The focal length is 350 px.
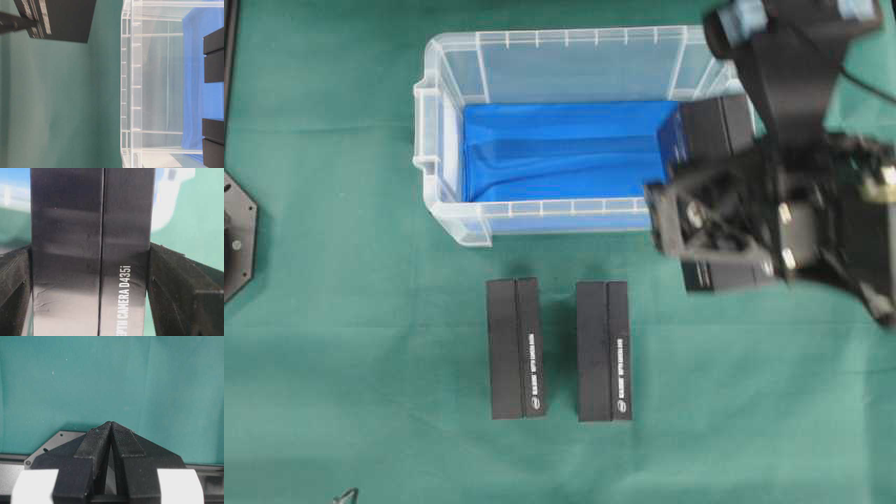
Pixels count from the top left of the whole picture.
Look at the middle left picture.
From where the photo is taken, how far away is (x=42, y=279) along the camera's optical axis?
0.14 m

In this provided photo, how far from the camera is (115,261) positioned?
0.457 feet

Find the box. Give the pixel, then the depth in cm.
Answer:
(93, 188), 12.9 cm

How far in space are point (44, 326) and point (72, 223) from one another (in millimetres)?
46

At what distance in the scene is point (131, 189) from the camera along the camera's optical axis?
0.13 m

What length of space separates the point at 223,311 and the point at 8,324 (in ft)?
0.25

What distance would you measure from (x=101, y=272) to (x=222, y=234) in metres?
0.36

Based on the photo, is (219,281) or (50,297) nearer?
(219,281)

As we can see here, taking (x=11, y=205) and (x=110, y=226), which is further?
(x=11, y=205)

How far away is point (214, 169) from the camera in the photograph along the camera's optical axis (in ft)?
1.50

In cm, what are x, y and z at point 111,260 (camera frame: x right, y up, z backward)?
(0.0, -0.4, -13.9)

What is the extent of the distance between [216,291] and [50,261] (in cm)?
6.6

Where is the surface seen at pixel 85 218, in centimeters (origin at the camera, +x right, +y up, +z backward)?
(-1.0, 1.3, -13.2)

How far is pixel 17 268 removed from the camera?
131 millimetres

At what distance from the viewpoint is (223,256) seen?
474mm

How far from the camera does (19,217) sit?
458 millimetres

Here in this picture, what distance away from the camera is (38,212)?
5.09 inches

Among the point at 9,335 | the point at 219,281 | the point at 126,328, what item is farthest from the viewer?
the point at 126,328
